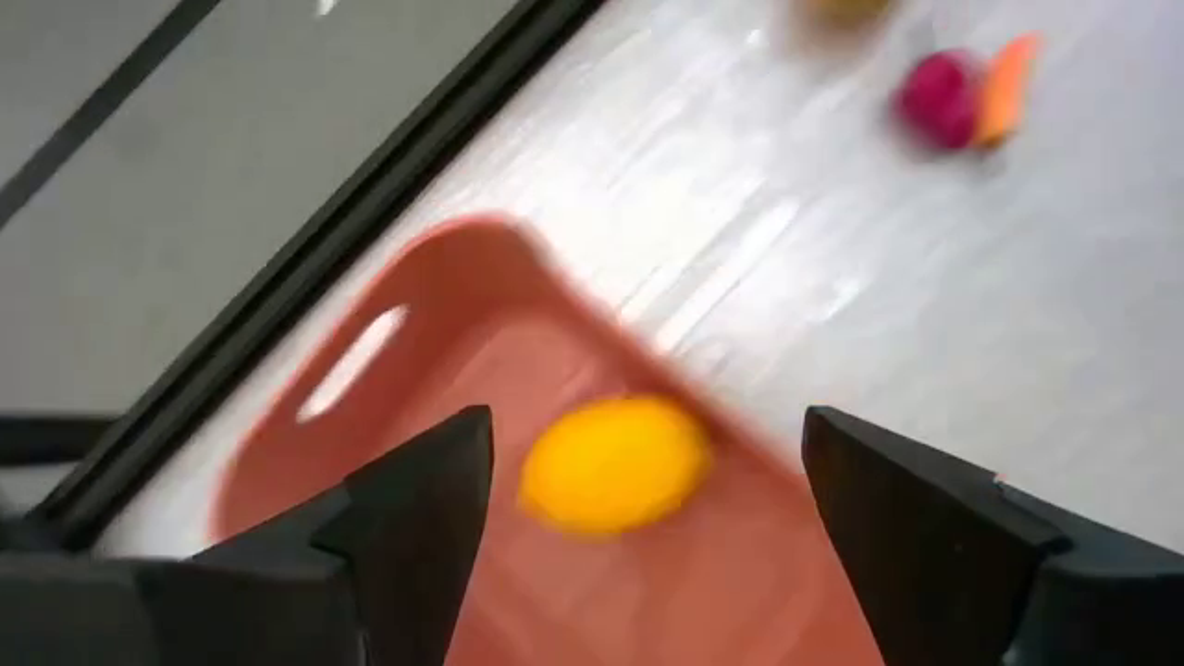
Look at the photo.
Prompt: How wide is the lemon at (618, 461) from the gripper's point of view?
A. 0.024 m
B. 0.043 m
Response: B. 0.043 m

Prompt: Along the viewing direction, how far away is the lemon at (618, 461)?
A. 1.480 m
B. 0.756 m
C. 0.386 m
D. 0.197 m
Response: D. 0.197 m

